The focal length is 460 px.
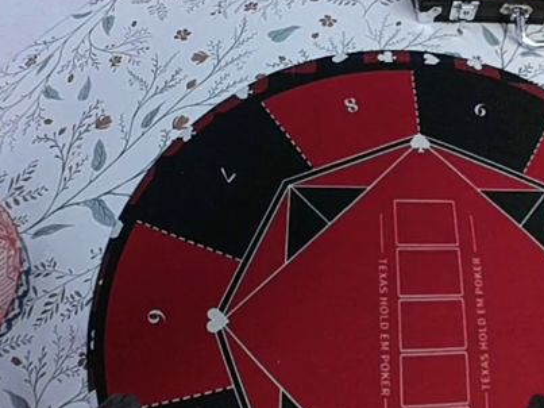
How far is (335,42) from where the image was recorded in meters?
0.401

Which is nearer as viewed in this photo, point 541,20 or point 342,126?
point 342,126

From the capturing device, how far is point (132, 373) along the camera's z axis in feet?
0.951

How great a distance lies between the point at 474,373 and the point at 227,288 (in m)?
0.175

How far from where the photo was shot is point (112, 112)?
1.277 ft

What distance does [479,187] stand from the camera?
0.323 metres

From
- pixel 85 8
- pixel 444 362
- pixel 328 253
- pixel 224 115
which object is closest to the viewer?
pixel 444 362

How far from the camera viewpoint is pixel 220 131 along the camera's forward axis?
36.6cm

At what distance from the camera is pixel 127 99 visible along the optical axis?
0.395m

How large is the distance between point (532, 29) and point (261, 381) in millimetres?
417

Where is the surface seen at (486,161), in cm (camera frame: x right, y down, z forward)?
(16.7, -3.3, 33.1)

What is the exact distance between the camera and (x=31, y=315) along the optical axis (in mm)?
316

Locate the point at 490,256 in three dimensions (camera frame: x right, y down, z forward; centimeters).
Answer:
(15.4, 3.8, 29.9)

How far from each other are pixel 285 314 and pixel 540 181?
0.732 ft

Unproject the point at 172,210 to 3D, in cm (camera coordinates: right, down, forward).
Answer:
(-7.5, 0.5, 34.0)

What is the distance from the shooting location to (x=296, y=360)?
0.284 metres

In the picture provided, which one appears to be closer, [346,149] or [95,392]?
[95,392]

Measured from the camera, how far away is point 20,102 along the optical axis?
411mm

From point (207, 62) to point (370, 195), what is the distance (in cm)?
19.5

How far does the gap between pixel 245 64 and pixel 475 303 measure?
0.277 m

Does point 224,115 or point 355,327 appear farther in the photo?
point 224,115

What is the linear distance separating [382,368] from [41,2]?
47.9 centimetres

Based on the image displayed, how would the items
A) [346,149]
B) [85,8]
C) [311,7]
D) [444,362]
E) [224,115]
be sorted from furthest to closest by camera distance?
[85,8], [311,7], [224,115], [346,149], [444,362]
